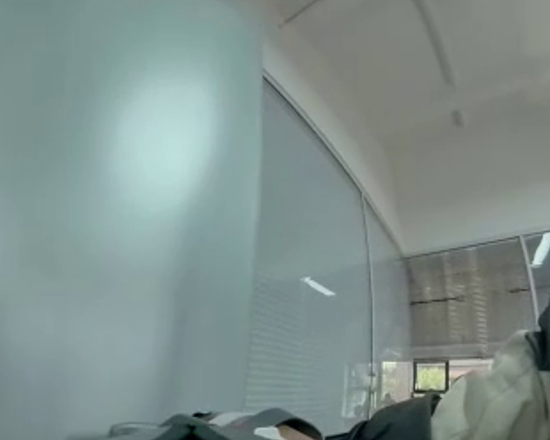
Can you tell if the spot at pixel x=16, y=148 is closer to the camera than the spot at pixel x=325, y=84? Yes.
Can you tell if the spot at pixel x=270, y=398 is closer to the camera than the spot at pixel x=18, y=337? No.
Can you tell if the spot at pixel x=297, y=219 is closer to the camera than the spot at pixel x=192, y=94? No.
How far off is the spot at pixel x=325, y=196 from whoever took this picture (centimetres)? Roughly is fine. I'd estimate 128 cm.
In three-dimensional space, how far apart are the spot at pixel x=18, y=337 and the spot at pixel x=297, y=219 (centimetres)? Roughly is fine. That's roughly 87 cm.
